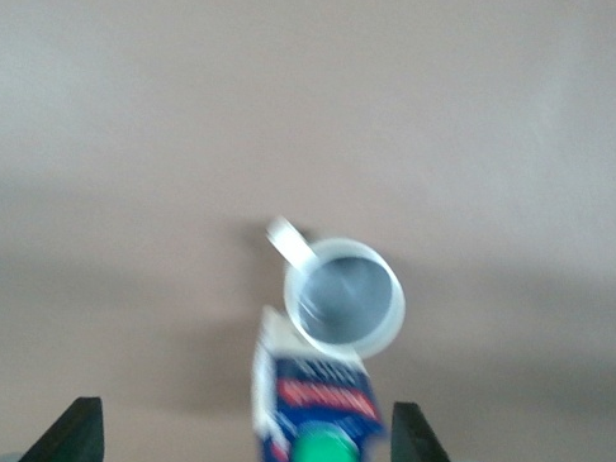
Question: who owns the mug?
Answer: can't tell from the photo

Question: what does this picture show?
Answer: it's a blurry view from above of a white mug next to a blue and white carton with a green cap, with two dark gripper tips at the bottom.

Question: the depth at pixel (379,308)? Use centimetres. Number only.
Answer: 40.1

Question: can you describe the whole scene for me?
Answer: a white mug and a blue and white carton with a green cap are close together on a plain beige-grey surface, seen from above. the dark tips of a gripper poke in at the bottom edge. the picture is a bit blurry, with soft shadows across the surface.

Question: is the cup at (345,299) behind the milk at (316,453) depth-wise
Answer: Yes.

